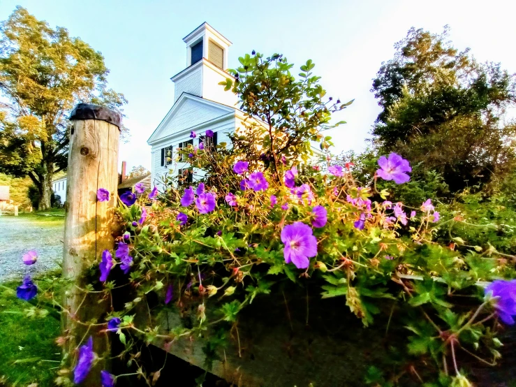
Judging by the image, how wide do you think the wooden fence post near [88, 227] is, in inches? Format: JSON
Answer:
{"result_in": 5.5}
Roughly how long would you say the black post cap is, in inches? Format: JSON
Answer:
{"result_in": 5.8}
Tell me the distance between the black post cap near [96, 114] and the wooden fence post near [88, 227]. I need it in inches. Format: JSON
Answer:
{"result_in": 13.1}
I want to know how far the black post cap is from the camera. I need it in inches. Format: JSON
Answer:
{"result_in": 36.5}
